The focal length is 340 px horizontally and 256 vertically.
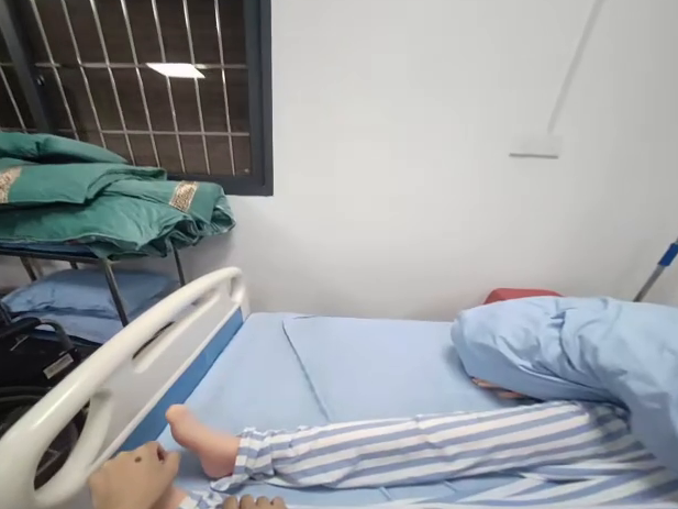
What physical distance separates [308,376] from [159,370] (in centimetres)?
35.2

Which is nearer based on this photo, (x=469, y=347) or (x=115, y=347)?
(x=115, y=347)

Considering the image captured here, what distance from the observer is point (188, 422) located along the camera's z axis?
446 millimetres

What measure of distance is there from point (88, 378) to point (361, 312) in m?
1.361

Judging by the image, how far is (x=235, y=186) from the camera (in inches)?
56.44

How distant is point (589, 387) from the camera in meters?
0.598

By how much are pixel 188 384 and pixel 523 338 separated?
2.358 feet

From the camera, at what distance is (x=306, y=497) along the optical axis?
42.0cm

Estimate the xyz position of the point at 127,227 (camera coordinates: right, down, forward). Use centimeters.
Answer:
(-60.2, -9.3, 97.5)

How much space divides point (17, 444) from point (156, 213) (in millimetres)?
926

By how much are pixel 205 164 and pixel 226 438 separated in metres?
1.497

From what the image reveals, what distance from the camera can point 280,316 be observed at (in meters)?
1.107

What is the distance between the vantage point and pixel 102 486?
0.972 ft

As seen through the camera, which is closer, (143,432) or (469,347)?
(143,432)

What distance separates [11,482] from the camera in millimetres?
276

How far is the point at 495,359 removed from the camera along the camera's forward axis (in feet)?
2.321

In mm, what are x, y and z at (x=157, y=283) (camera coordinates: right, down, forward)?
(-813, 180, 1478)

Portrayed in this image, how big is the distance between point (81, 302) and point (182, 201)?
69.2cm

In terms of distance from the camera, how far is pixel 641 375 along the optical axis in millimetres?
480

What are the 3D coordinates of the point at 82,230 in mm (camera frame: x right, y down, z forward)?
(-709, -83, 941)
